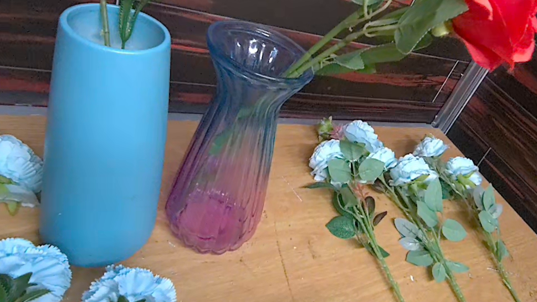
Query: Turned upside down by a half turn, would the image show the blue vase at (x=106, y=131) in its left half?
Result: no
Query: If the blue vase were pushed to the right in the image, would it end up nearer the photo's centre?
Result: yes
